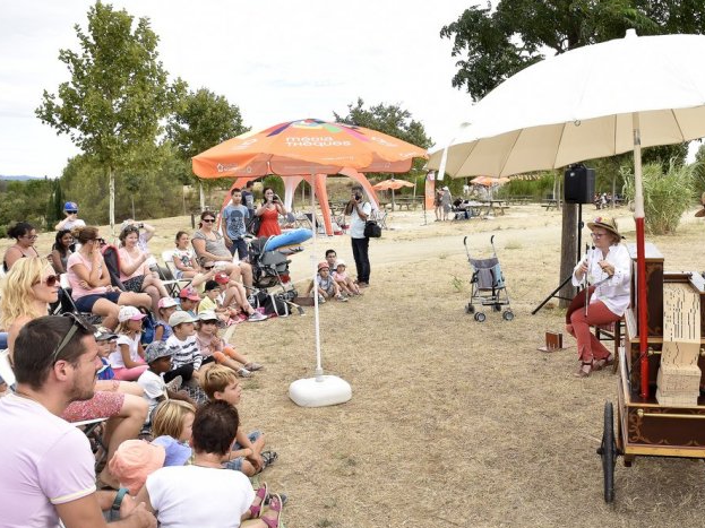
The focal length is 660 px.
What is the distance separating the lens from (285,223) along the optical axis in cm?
2253

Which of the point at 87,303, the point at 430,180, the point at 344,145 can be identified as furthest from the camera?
the point at 430,180

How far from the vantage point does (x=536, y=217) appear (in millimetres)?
30448

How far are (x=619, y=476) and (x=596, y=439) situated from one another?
2.12 feet

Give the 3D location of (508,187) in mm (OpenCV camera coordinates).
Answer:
(11448, -5639, 47812)

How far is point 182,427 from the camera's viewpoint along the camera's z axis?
13.9ft

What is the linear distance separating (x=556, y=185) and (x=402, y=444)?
34.4 metres

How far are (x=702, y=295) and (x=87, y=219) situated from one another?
34.9 meters

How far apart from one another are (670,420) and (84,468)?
9.45 feet

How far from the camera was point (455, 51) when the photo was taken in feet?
32.9

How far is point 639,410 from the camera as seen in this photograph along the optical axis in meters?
3.52

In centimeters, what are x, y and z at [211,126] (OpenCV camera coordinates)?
(-642, -632, 3111)

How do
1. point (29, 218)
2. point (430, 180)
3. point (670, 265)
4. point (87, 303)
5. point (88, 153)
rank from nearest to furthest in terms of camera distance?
point (87, 303) → point (670, 265) → point (88, 153) → point (430, 180) → point (29, 218)

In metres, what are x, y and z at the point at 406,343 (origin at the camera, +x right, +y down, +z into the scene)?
(0.68, 0.98, 8.19)

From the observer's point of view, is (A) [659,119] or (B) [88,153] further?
(B) [88,153]

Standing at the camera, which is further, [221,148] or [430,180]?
[430,180]

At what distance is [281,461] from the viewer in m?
4.90

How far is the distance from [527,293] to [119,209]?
30597 millimetres

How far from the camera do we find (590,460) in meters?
4.62

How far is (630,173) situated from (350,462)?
57.1 feet

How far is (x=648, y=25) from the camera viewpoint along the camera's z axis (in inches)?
313

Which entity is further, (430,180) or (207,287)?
(430,180)

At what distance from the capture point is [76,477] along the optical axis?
233 cm
